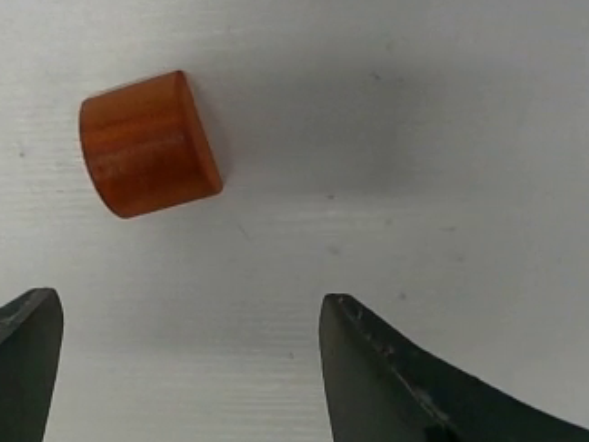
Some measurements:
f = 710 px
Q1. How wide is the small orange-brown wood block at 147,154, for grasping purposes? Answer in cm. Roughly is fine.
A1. 3 cm

